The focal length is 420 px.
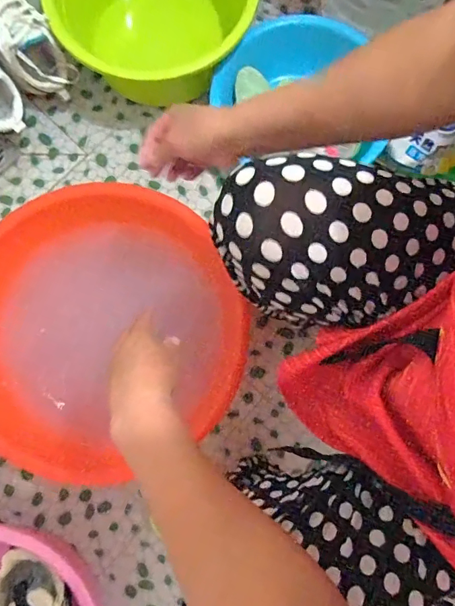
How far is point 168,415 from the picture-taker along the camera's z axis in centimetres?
33.8

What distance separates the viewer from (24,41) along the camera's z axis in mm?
772

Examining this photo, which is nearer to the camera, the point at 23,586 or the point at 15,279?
the point at 23,586

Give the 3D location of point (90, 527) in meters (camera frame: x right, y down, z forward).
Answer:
(-0.252, 0.416, 0.776)

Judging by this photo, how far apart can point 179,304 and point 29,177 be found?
1.386ft

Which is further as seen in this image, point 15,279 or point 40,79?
point 40,79

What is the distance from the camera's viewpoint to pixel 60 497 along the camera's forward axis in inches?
30.93

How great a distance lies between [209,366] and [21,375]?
1.059 feet

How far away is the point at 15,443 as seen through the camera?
0.652 m

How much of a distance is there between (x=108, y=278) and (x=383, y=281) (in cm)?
53.7

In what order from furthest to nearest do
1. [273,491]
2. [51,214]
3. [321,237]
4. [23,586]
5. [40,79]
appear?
[40,79], [51,214], [23,586], [273,491], [321,237]

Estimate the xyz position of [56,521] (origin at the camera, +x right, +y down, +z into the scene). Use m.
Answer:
(-0.309, 0.398, 0.764)

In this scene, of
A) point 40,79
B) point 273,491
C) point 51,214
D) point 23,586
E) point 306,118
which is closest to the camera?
point 306,118

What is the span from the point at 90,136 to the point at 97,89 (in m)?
0.107

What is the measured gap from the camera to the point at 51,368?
73.0 centimetres

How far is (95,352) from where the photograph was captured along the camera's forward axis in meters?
0.770

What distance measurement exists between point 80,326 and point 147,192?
26.6 centimetres

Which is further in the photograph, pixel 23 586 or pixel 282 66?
pixel 282 66

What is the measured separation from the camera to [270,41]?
867 mm

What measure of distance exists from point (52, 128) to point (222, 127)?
0.644m

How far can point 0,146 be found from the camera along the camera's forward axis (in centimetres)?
91.4

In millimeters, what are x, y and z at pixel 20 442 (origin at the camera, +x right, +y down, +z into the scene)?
(-319, 217, 655)

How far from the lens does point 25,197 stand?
34.99 inches
